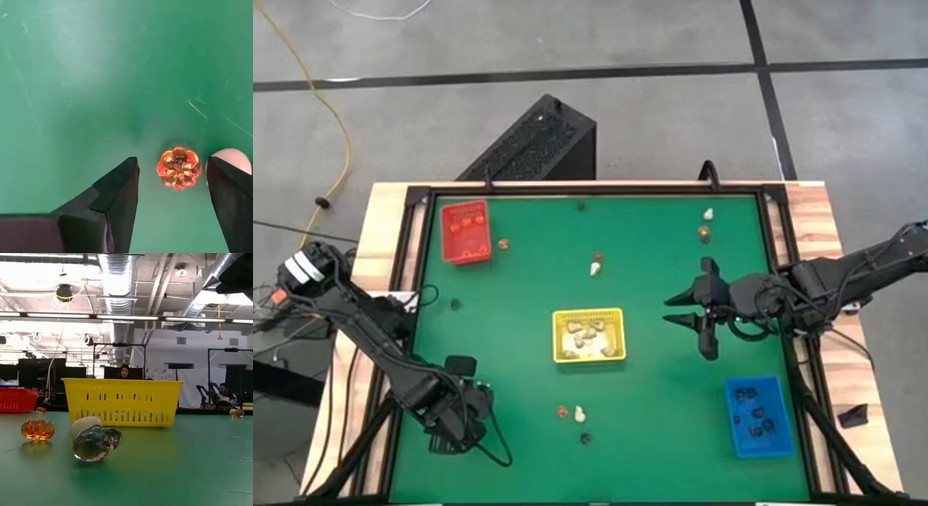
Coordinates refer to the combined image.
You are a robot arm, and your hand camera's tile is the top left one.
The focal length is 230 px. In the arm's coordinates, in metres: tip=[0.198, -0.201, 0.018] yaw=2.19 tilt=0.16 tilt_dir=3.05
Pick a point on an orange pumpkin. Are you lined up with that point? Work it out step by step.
Orange pumpkin: at (179, 167)
Going straight down, the gripper lands at: (167, 157)
Error right in the picture ~ 0.007 m
Error up in the picture ~ -0.005 m
Picture right, in the arm's axes = (cos(yaw), sin(yaw)) = (cos(2.19), sin(2.19)) = (-0.580, 0.814)
Picture up, in the arm's axes = (-sin(yaw), cos(yaw)) = (-0.814, -0.580)
Move = error right * picture right + error up * picture up = 0.007 * (-0.580, 0.814) + (-0.005) * (-0.814, -0.580) = (0.000, 0.009) m
Target = tip + move = (0.198, -0.201) + (0.000, 0.009) = (0.198, -0.192) m
Length of the move = sqrt(0.000**2 + 0.009**2) = 0.009 m
Lined up (within 0.02 m)? 0.009 < 0.02, so yes
